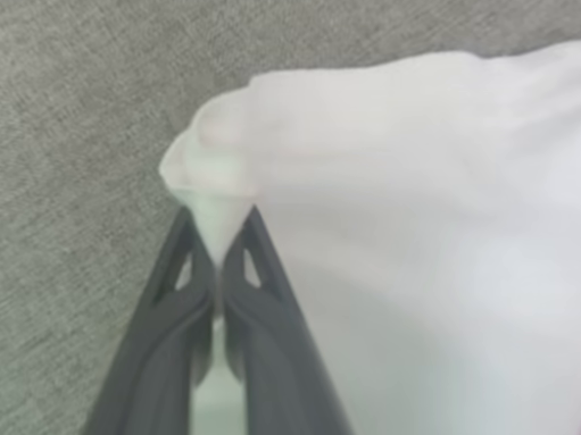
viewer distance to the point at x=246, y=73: 122 mm
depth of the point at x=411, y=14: 125 mm
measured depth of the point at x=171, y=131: 121 mm
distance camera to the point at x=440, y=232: 124 mm
